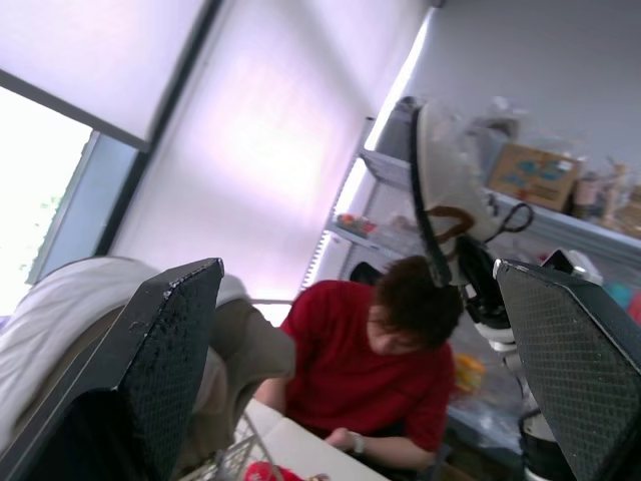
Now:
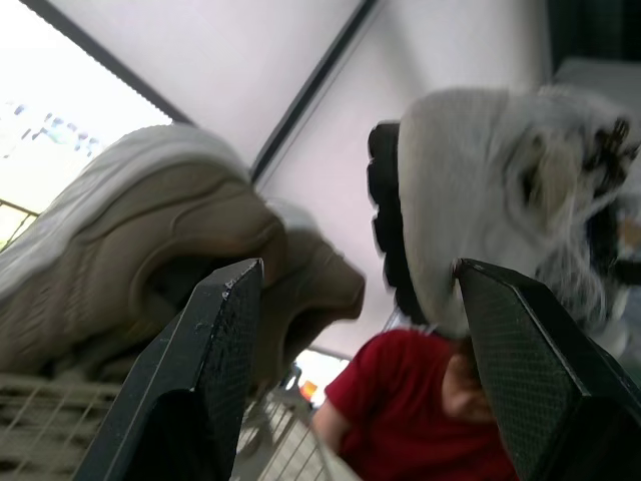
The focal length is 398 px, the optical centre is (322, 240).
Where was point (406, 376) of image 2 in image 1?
[335, 325]
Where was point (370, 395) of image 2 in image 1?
[305, 348]
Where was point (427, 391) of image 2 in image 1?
[354, 334]
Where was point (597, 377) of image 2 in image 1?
on the gripper
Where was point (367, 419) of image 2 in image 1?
[305, 368]
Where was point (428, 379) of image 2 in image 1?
[354, 324]
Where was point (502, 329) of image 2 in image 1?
on the gripper
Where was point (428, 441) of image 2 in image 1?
[360, 376]
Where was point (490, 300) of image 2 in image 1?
on the gripper
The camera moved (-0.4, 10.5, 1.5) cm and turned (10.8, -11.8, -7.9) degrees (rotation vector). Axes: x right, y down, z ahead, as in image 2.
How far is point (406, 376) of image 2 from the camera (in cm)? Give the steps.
Match in image 1: (335, 325)
Lens distortion: small
Without the rotation = (335, 325) rotated by (-10.8, 11.8, 7.9) degrees = (404, 418)
Disparity in y = 418 - 376 = 42 px
Pixels from centre = 418 - 240 = 178 px
Depth = (focal length * move down - pixels from centre * move ahead) / disparity = (398 * 10.5 - 178 * 1.5) / 42 = (4179 - 267) / 42 = 3912 / 42 = 93.1 cm
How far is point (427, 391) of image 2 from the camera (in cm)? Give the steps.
Match in image 1: (354, 334)
Lens distortion: small
Without the rotation = (354, 334) rotated by (-10.8, 11.8, 7.9) degrees = (424, 433)
Disparity in y = 433 - 391 = 42 px
Pixels from centre = 433 - 240 = 193 px
Depth = (focal length * move down - pixels from centre * move ahead) / disparity = (398 * 10.5 - 193 * 1.5) / 42 = (4179 - 289.5) / 42 = 3889.5 / 42 = 92.6 cm
